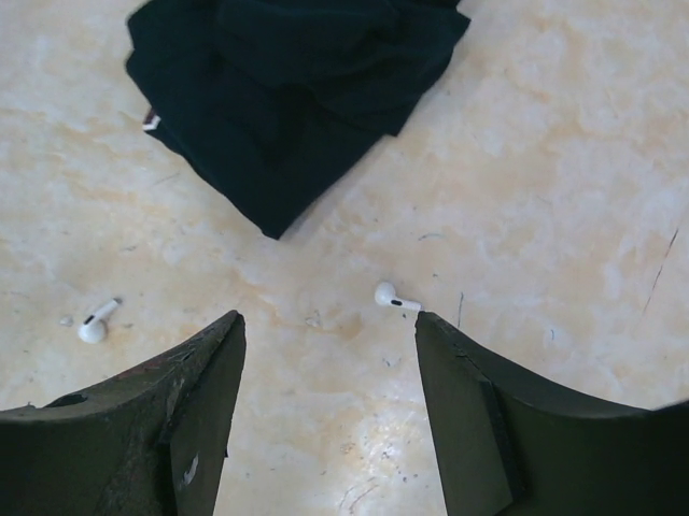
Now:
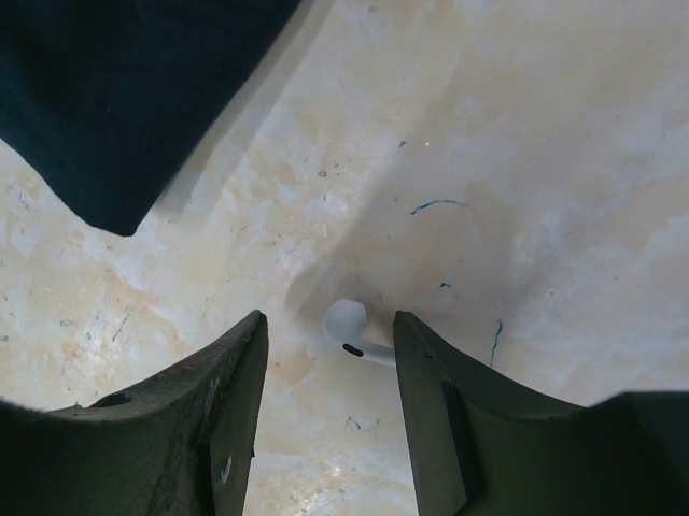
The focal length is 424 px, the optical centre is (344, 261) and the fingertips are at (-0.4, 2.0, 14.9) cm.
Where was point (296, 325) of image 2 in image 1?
[354, 301]
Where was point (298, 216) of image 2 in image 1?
[361, 240]
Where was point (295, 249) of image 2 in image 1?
[358, 258]
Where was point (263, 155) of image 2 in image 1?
[345, 210]
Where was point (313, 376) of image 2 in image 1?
[363, 333]
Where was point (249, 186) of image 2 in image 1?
[335, 225]
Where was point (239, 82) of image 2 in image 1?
[345, 170]
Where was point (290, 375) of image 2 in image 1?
[347, 334]
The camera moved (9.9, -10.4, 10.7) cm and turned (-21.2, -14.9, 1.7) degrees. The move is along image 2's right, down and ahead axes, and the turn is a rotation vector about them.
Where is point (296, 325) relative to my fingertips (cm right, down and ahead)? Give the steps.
In image 1: (354, 301)
Lens distortion: small
Without the rotation = (354, 301) rotated by (21.2, 14.9, -1.7) degrees = (470, 136)
Parallax in y = 136 - 325 = -189 px
Pixels from centre = 136 - 261 = -125 px
Depth = (focal length * move down - pixels from centre * move ahead) / parallax = (424 * (-10.4) - (-125) * 10.7) / (-189) = (-4409.6 - (-1337.5)) / (-189) = -3072.1 / (-189) = 16.3 cm
Right of the camera = (x - centre x) * depth / focal length = (296 - 344) * 16.3 / 424 = -1.8 cm
Down from the camera = (y - centre y) * depth / focal length = (325 - 261) * 16.3 / 424 = 2.5 cm
Offset = (right, down, depth) - fingertips = (-1.8, 2.5, 16.3) - (-0.4, 2.0, 14.9) = (-1.4, 0.5, 1.4) cm
Between the fingers? maybe
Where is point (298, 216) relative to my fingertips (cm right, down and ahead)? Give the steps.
In image 1: (361, 240)
Lens distortion: small
Without the rotation = (361, 240) rotated by (21.2, 14.9, -1.7) degrees = (481, 63)
Parallax in x = 481 - 298 = 183 px
Pixels from centre = 481 - 344 = 137 px
Depth = (focal length * move right - pixels from centre * move ahead) / parallax = (424 * 9.9 - 137 * 10.7) / 183 = (4197.6 - 1465.9) / 183 = 2731.7 / 183 = 14.9 cm
Right of the camera = (x - centre x) * depth / focal length = (298 - 344) * 14.9 / 424 = -1.6 cm
Down from the camera = (y - centre y) * depth / focal length = (216 - 261) * 14.9 / 424 = -1.6 cm
Offset = (right, down, depth) - fingertips = (-1.6, -1.6, 14.9) - (-0.4, 2.0, 14.9) = (-1.2, -3.6, 0.0) cm
Between the fingers? no
